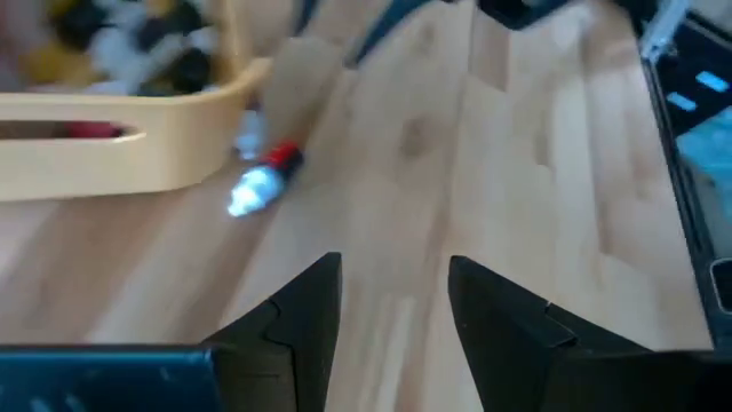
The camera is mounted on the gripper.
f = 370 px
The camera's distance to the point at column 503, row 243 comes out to 9.6 inches.
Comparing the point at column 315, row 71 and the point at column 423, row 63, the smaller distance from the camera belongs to the point at column 315, row 71.
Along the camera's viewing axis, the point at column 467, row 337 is 3.6 inches out.
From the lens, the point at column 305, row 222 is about 8.0 inches away.
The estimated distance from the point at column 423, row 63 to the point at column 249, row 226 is 7.9 inches.
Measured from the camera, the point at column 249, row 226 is 7.5 inches away.
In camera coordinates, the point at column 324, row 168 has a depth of 8.8 inches.
